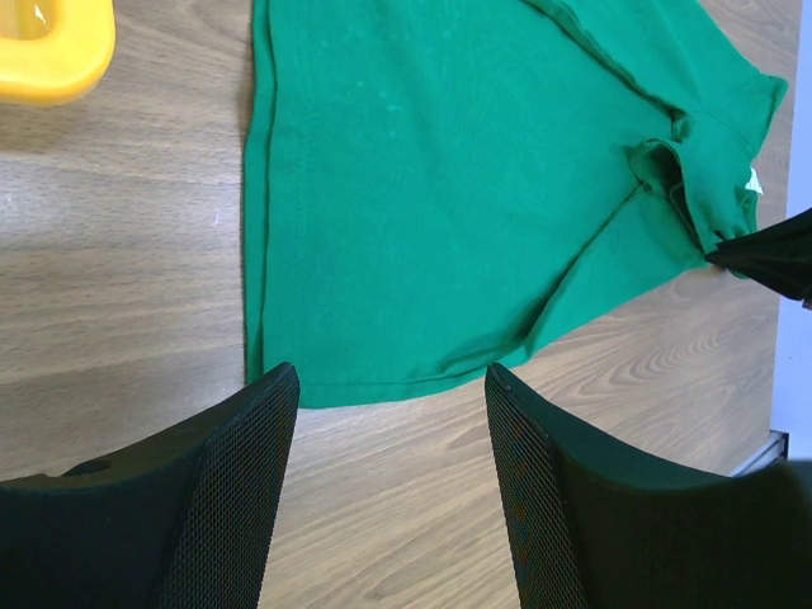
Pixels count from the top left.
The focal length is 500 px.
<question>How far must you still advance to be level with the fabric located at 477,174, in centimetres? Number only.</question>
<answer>17</answer>
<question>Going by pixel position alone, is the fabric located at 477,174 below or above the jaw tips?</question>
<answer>above</answer>
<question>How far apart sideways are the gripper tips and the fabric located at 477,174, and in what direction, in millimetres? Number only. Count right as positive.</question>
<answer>47</answer>
